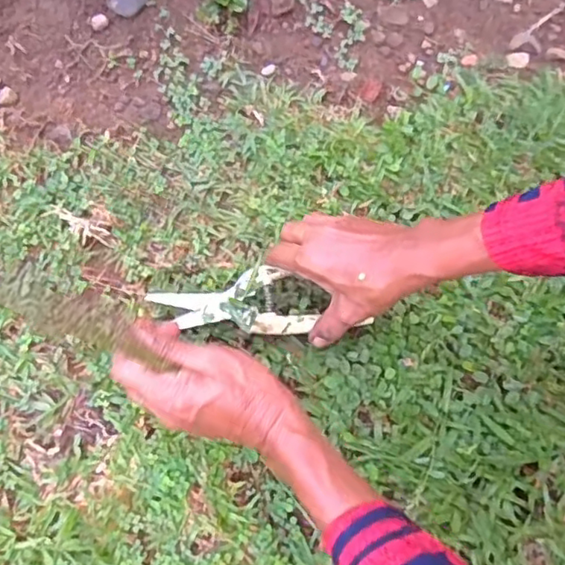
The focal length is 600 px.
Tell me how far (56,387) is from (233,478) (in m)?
0.164

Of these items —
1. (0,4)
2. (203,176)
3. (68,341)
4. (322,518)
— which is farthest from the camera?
(0,4)

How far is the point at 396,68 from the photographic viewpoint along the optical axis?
66.1 cm

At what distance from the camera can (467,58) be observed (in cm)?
66.5

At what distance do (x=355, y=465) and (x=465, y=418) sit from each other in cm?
9.9

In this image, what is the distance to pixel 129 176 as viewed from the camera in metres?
0.569

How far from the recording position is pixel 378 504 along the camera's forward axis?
1.168ft

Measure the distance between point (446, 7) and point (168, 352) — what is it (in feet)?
1.798

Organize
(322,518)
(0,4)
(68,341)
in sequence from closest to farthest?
(322,518) → (68,341) → (0,4)

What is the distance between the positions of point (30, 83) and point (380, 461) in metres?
0.517

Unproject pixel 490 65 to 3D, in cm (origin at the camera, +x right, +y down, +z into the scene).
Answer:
(22.6, -23.8, 66.2)

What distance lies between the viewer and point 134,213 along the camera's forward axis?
551 mm

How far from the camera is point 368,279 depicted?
0.426 m

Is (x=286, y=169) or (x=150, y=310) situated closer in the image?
(x=150, y=310)

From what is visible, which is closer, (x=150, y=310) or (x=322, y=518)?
(x=322, y=518)

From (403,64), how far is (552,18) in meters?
0.184

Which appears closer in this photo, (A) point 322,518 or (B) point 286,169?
(A) point 322,518

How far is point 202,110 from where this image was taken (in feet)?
2.005

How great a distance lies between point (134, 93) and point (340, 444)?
16.29 inches

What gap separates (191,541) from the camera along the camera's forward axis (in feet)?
1.509

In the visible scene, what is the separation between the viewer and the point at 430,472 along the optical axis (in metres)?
0.478

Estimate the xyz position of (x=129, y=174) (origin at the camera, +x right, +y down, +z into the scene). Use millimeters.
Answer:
(-150, -105, 570)

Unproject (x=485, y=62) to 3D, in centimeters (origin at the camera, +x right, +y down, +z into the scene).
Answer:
(22.2, -24.3, 66.4)
